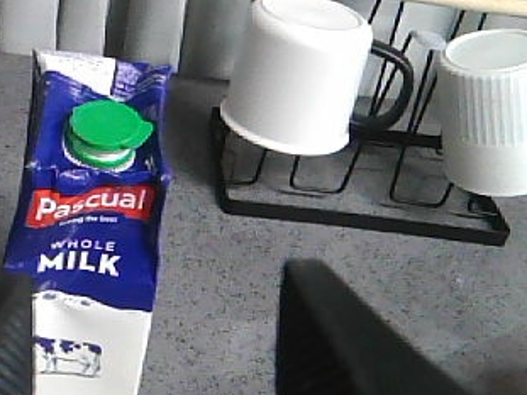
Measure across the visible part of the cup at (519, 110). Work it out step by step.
Real span ≈ 11.7 cm
Edges: (519, 31), (519, 194)
Span in pixels = 194 - 31 = 163 px
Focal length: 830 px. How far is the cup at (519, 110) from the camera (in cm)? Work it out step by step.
Distance from the camera = focal length * real span / span in pixels = 830 * 11.7 / 163 = 59.6 cm
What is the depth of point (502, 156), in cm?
59.2
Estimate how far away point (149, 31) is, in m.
0.786
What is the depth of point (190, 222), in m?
0.616
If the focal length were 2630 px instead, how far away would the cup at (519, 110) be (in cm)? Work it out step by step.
Distance from the camera = focal length * real span / span in pixels = 2630 * 11.7 / 163 = 188.8 cm
